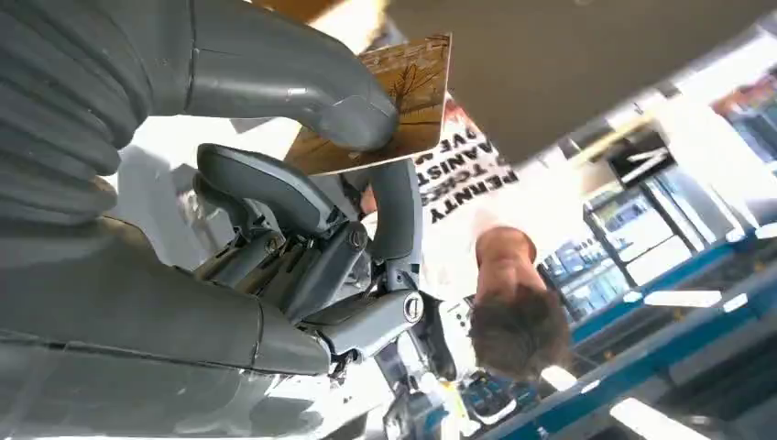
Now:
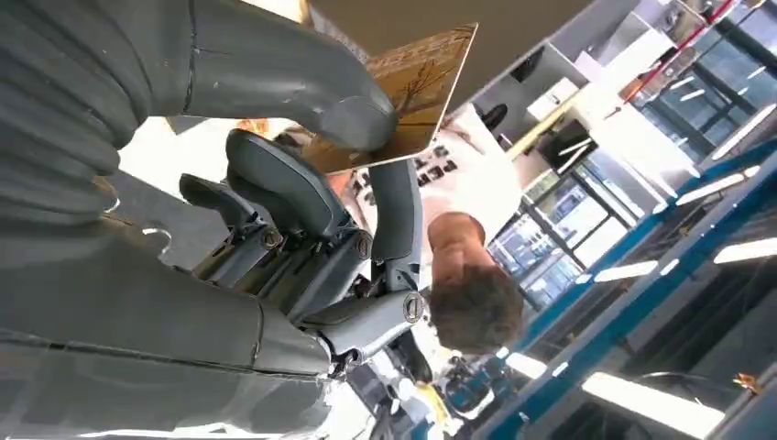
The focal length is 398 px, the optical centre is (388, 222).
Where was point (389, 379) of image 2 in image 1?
[413, 371]
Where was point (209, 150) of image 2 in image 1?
[267, 147]
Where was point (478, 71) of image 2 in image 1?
[560, 121]
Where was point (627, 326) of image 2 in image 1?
[673, 356]
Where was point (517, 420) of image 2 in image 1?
[534, 433]
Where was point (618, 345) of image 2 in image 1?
[659, 374]
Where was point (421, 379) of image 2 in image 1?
[445, 376]
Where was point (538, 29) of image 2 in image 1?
[637, 79]
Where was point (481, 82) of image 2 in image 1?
[561, 133]
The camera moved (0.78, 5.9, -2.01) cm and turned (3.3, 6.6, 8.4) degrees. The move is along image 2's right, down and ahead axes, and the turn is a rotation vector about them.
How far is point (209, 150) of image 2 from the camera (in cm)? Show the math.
In image 1: (267, 147)
Lens distortion: small
Corrected for the turn = (267, 147) rotated by (-3.3, -6.6, -8.4) degrees = (208, 190)
Disparity in y = 190 − 150 = 40 px
Pixels from centre = 190 − 222 = -32 px
Depth = (focal length × move down − pixels from centre × move ahead) ÷ disparity = (398 × 5.9 − (-32) × (-2.01)) ÷ 40 = (2348.2 − 64.32) ÷ 40 = 2283.88 ÷ 40 = 57.1 cm
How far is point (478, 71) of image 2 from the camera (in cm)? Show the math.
In image 1: (560, 121)
Lens distortion: small
Corrected for the turn = (560, 121) rotated by (-3.3, -6.6, -8.4) degrees = (492, 129)
Disparity in y = 129 − 71 = 58 px
Pixels from centre = 129 − 222 = -93 px
Depth = (focal length × move down − pixels from centre × move ahead) ÷ disparity = (398 × 5.9 − (-93) × (-2.01)) ÷ 58 = (2348.2 − 186.93) ÷ 58 = 2161.27 ÷ 58 = 37.3 cm
